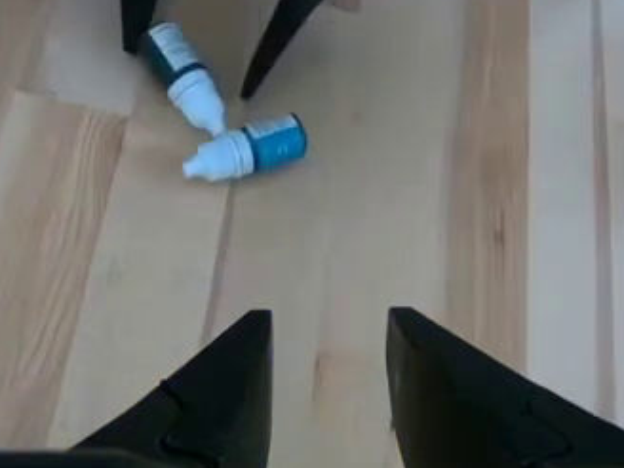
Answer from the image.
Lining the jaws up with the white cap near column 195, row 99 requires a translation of 42 millimetres left and 23 millimetres up.
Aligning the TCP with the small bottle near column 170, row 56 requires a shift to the left.
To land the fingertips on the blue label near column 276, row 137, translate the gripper 11 millimetres left, 9 millimetres up and 136 millimetres forward.
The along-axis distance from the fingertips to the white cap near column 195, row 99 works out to 141 millimetres.
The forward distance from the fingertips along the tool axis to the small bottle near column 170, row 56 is 146 millimetres.
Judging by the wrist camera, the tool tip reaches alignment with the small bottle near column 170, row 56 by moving up.
